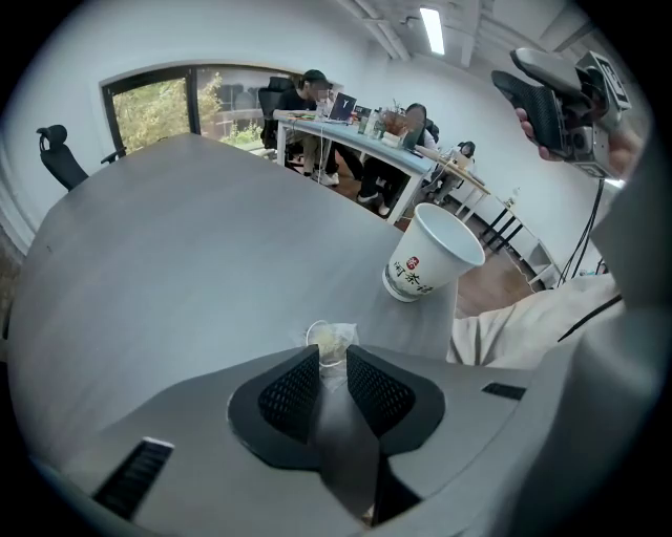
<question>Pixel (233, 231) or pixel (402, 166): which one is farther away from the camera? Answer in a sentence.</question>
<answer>The farther one is pixel (402, 166).</answer>
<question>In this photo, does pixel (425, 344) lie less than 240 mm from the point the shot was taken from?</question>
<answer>Yes.</answer>
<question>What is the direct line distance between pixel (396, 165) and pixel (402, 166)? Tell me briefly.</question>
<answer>About 38 mm apart.</answer>
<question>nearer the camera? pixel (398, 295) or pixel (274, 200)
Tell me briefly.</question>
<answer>Looks like pixel (398, 295).</answer>
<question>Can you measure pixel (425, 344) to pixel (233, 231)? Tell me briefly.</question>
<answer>About 253 mm apart.</answer>
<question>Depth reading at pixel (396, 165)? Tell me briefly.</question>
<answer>Estimated at 778 mm.</answer>
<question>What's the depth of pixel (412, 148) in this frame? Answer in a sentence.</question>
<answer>The camera is 1008 mm from pixel (412, 148).</answer>
